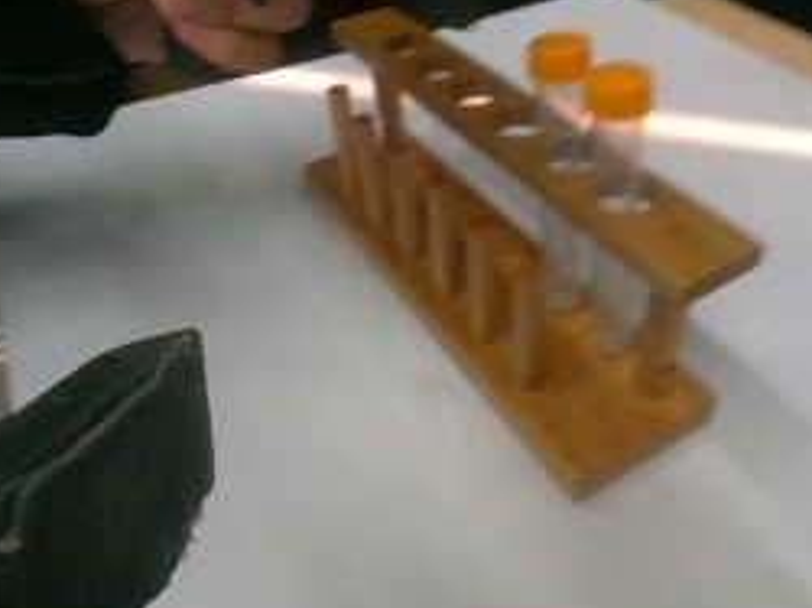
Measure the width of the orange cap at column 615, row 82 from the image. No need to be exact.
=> It's about 2 cm across.
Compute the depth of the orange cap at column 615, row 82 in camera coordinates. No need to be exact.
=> Approximately 21 cm.
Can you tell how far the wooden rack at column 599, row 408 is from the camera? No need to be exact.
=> Somewhere near 26 cm.
